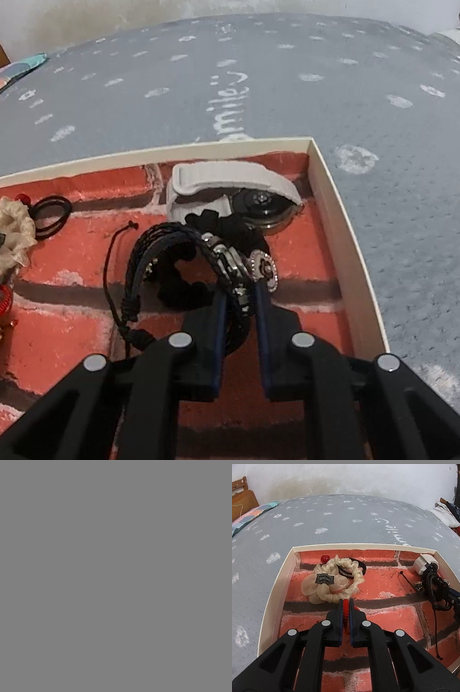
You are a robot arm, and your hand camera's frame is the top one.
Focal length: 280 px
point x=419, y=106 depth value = 28 centimeters
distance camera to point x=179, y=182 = 15 centimeters
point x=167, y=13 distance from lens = 93 centimeters
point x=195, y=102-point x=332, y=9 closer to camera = Point x=195, y=102
